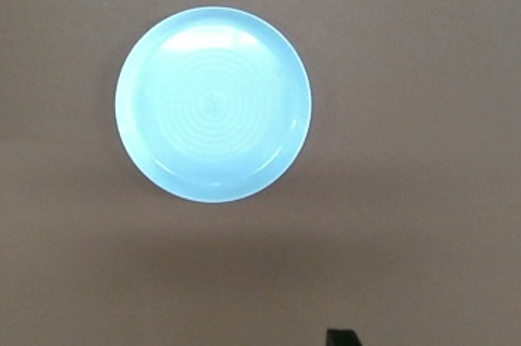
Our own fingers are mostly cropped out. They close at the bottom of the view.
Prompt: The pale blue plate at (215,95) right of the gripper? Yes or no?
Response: yes

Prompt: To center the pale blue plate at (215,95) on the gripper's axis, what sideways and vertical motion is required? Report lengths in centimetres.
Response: right by 2.9 cm, then up by 5.3 cm

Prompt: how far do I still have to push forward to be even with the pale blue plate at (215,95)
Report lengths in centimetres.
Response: 39.8 cm

